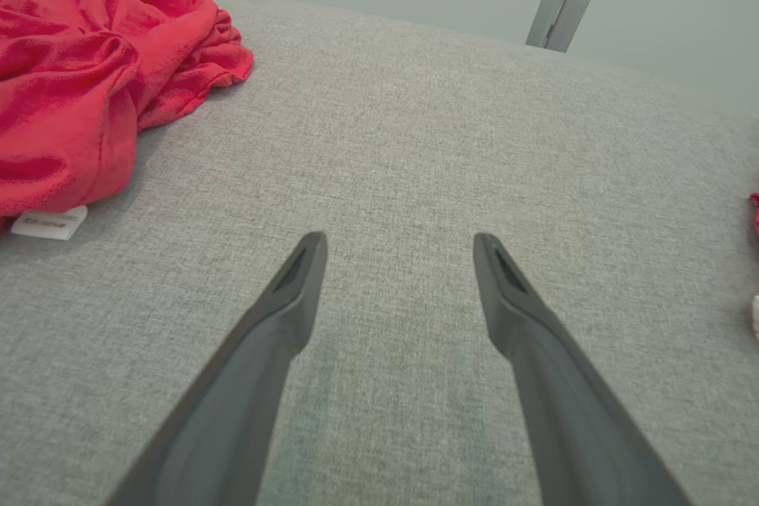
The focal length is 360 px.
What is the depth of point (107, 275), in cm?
13.9
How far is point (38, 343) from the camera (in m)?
0.12
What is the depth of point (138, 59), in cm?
16.3
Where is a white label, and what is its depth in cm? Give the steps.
Position in the image: (49, 224)
Endpoints: (10, 230), (82, 222)
Apparent size = √((82 − 10)² + (230 − 222)²) = 72 px
Actual size ≈ 2.9 cm
Distance from the camera = focal length × actual size / apparent size = 360 × 2.9 / 72 = 14.5 cm
